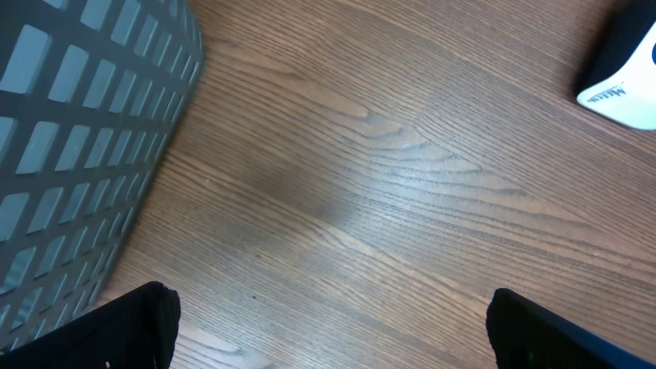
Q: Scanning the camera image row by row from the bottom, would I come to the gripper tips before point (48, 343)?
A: no
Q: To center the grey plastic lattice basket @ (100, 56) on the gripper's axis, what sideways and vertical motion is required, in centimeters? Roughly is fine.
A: left 11, up 6
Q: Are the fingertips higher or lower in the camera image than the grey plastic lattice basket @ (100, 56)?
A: lower
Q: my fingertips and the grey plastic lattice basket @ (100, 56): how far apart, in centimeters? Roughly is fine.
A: 17
